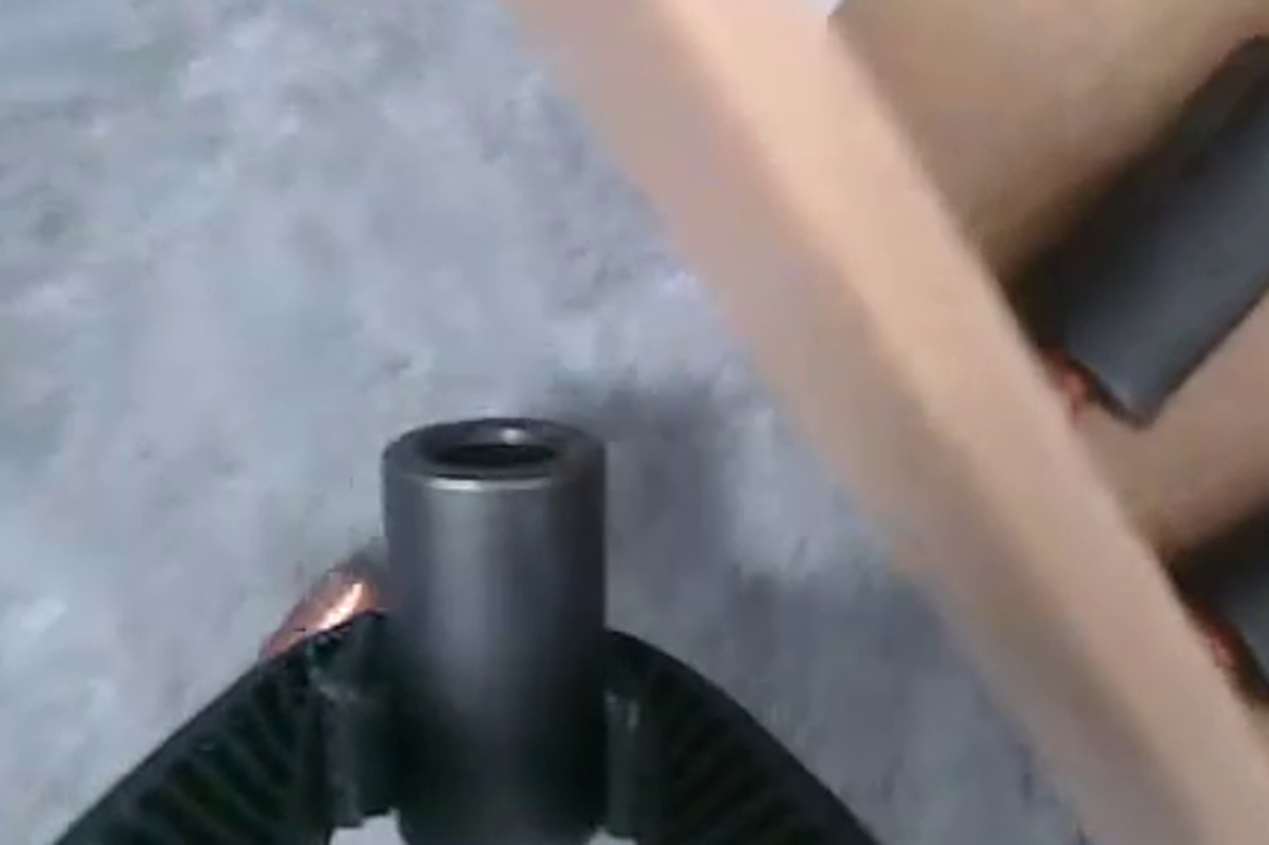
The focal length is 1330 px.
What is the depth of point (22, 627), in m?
0.137
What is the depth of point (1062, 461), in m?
0.071
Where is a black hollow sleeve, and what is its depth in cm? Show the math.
Pixel: (493, 502)
Endpoints: (386, 644), (603, 644)
Span in the image = 603 - 386 = 217 px
Physical span: about 1.8 cm
Depth = focal length * physical span / span in the image = 1330 * 1.8 / 217 = 11.0 cm
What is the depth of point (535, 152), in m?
0.129
